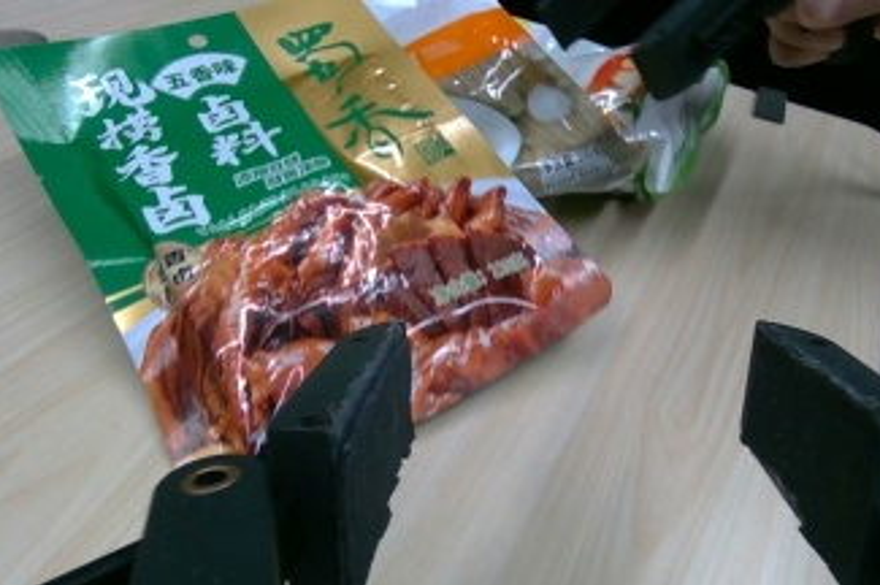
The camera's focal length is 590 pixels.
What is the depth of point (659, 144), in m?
0.273
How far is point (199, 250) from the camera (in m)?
0.213
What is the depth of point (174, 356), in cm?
19.9
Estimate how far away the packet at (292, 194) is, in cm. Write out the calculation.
Actual span ≈ 15.6 cm
Edges: (101, 288), (459, 113)
Span in the image = √((459 - 101)² + (288 - 113)²) = 398 px
Depth = focal length · actual span / span in the image = 590 · 15.6 / 398 = 23.1 cm
